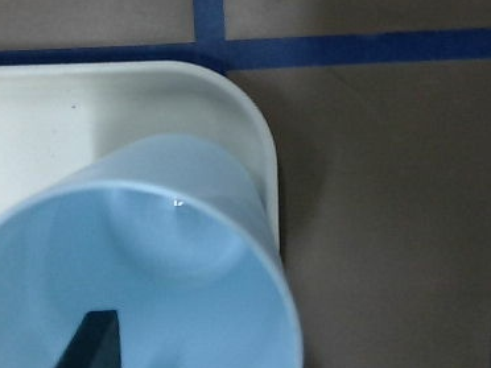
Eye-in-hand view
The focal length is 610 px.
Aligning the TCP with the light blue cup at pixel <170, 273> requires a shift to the left.
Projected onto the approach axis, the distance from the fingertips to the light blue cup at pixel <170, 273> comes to 51 millimetres.
